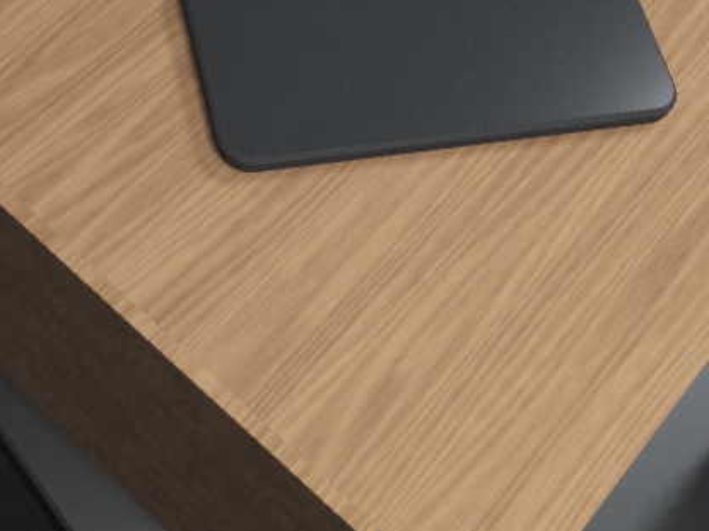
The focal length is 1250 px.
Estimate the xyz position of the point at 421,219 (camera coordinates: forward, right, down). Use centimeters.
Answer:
(40.0, 2.1, -1.5)

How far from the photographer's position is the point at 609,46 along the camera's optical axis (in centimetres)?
43.6

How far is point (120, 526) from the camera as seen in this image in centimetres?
49.8

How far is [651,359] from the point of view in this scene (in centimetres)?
39.9

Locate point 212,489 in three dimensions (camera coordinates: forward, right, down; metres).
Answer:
(0.420, -0.048, 0.075)

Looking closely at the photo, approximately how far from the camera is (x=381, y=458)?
36.5 cm

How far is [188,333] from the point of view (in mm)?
366

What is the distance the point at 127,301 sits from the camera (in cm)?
36.5

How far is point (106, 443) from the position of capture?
47.3 centimetres

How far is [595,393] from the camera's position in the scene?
0.389 m

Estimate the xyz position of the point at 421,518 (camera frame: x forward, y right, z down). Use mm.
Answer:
(360, 18, 71)

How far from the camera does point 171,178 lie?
385mm
